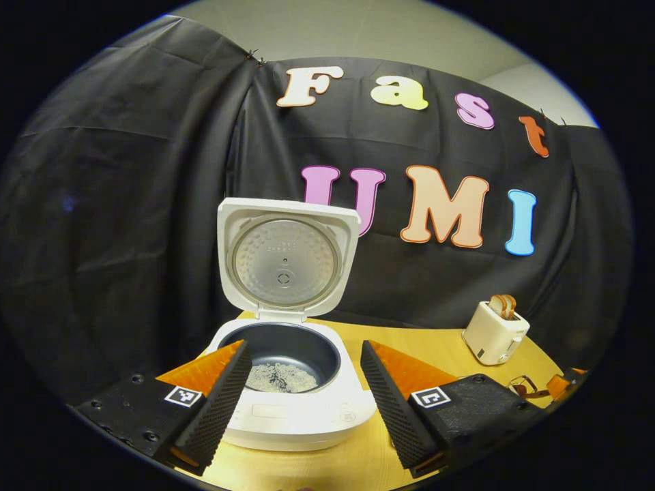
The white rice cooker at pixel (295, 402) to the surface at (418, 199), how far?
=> 27.1in.
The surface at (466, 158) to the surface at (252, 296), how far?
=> 31.8in.
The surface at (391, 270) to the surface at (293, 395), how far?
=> 23.8in.
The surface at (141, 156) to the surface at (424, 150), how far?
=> 33.3in.
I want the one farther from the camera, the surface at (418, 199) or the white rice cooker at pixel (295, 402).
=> The surface at (418, 199).
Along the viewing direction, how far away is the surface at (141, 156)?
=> 13.9in.
